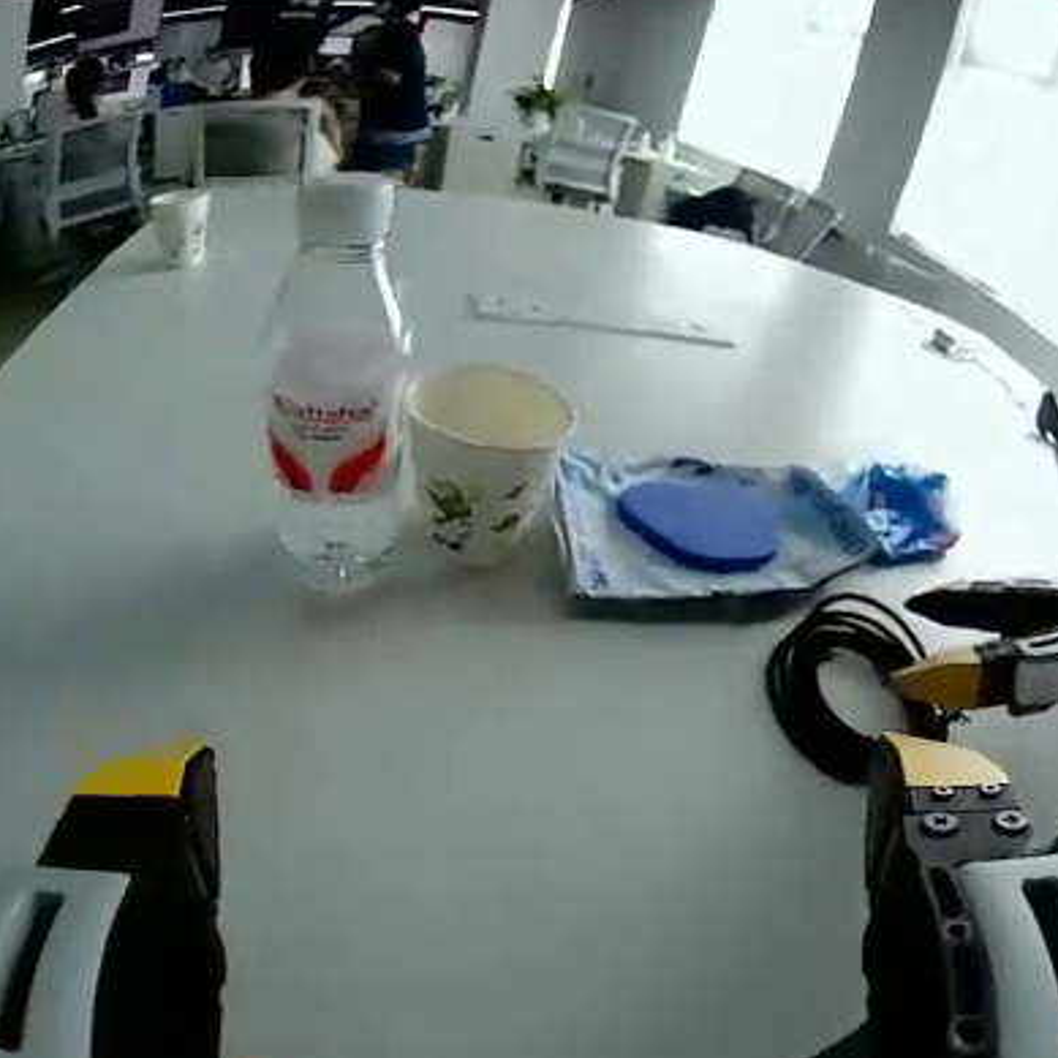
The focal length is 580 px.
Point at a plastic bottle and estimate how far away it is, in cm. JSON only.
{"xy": [338, 346], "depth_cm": 17.8}
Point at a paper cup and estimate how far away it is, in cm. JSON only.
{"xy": [518, 414], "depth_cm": 27.0}
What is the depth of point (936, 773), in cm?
7.7
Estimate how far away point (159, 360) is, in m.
0.376
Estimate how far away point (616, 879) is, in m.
0.178
